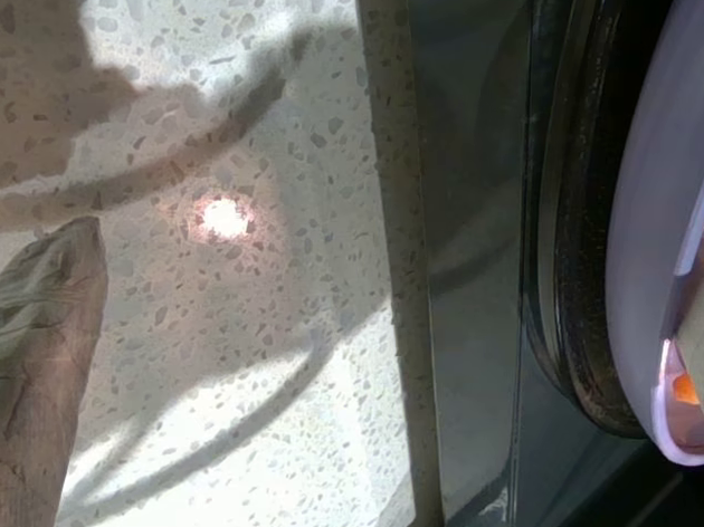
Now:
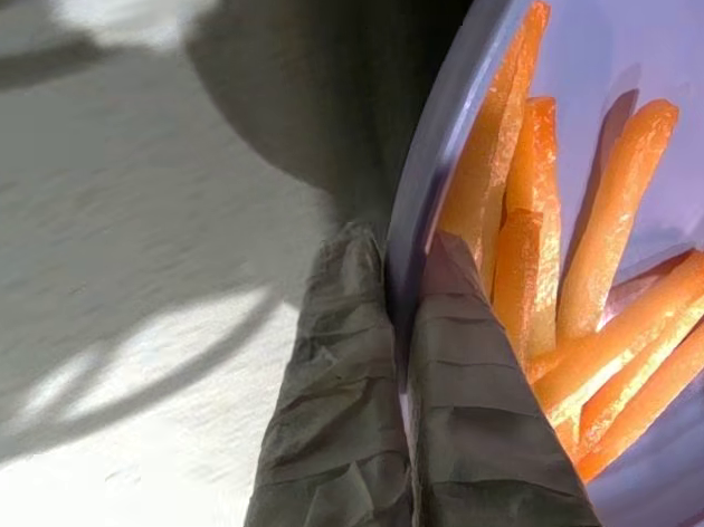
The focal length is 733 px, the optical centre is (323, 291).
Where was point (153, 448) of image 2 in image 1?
out of view
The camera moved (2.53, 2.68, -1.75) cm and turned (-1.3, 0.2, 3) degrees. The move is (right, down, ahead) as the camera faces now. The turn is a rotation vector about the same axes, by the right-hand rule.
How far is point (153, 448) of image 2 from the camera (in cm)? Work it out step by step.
In image 1: out of view, so can't triangulate
Depth ≈ 23.4 cm
